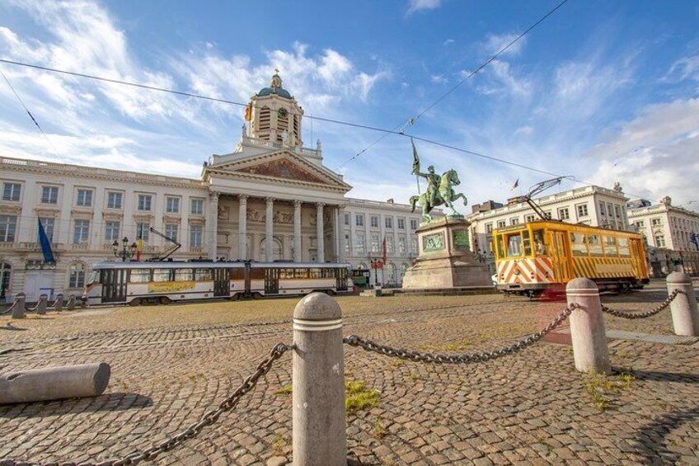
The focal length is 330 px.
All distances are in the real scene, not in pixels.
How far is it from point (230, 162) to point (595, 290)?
42989mm

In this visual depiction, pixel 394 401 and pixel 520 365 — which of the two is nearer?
pixel 394 401

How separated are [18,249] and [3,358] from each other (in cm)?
3884

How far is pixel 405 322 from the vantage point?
901 centimetres

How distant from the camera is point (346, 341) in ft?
8.78

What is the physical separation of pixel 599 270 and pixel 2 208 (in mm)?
51638

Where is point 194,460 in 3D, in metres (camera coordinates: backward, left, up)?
(-2.50, 1.18, -1.73)

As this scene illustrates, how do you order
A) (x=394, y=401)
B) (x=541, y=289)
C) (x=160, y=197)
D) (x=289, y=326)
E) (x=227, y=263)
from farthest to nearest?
1. (x=160, y=197)
2. (x=227, y=263)
3. (x=541, y=289)
4. (x=289, y=326)
5. (x=394, y=401)

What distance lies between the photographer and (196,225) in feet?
139

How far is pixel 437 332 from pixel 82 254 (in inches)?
1704

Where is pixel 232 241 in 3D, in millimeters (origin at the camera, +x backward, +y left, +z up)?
(-44031, 15699, -1102)

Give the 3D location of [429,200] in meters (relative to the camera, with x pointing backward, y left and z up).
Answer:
(-22.81, -5.56, 2.28)

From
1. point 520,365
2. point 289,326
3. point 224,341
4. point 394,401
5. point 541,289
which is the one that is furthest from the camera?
point 541,289

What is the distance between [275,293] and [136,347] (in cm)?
2070

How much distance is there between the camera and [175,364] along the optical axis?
532 cm

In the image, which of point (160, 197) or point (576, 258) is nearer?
point (576, 258)

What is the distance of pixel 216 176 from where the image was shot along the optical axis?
135 feet

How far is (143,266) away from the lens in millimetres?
23562

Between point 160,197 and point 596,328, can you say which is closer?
point 596,328

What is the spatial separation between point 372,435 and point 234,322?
8.82 m

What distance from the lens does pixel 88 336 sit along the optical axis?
880 centimetres

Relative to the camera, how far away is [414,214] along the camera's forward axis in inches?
2479

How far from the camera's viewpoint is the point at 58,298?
64.8 ft
